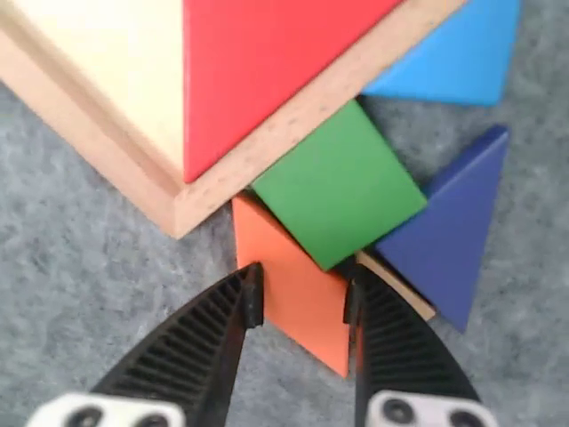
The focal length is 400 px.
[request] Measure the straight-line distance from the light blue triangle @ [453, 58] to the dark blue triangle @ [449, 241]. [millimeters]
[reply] 51 mm
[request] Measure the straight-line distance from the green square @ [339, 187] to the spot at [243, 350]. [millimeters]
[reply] 70 mm
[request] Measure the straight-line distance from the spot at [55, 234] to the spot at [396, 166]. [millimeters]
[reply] 101 mm
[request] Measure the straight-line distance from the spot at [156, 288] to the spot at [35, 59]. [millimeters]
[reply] 72 mm
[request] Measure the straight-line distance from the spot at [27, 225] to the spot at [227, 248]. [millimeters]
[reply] 59 mm
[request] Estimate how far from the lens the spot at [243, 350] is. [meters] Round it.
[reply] 0.14 m
